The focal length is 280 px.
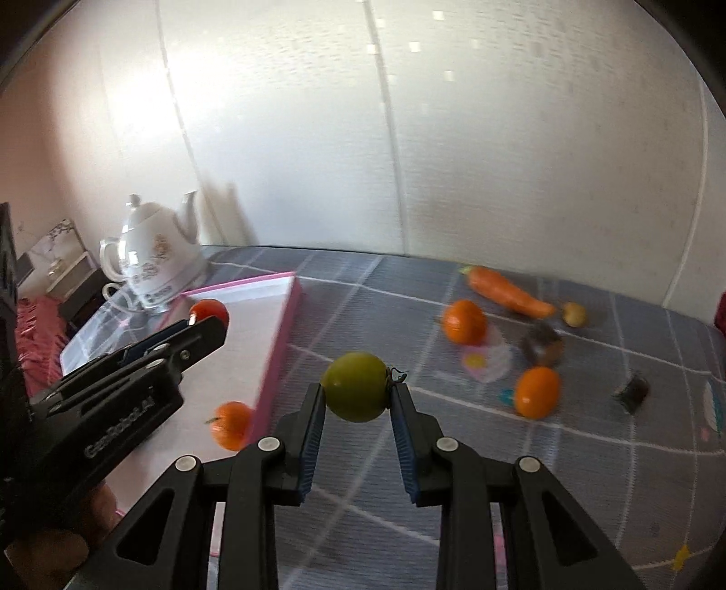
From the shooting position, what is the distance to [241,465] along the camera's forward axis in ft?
0.210

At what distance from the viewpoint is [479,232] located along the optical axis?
11.94 inches

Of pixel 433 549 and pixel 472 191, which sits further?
pixel 472 191

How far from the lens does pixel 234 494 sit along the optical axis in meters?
0.053

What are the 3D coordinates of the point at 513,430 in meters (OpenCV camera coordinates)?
(0.117, 0.084, 0.173)

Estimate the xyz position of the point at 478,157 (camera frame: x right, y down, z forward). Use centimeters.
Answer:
(13.0, -17.2, 24.4)

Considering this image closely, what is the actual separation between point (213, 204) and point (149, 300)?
0.755 ft

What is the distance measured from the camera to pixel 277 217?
42.9cm

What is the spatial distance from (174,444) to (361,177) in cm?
37.0

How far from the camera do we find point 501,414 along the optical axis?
0.606ft

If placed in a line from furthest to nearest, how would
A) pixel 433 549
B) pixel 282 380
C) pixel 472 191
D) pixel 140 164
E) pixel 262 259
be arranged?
1. pixel 140 164
2. pixel 262 259
3. pixel 472 191
4. pixel 282 380
5. pixel 433 549

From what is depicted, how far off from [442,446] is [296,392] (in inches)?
7.20

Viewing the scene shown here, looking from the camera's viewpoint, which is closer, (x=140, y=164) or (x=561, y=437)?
(x=561, y=437)

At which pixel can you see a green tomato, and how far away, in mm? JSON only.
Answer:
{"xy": [356, 386], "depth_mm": 111}

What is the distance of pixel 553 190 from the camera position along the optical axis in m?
0.223

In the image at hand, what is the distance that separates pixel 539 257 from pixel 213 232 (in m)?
0.602

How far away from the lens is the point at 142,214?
33.1 cm

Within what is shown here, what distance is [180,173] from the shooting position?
44.8cm
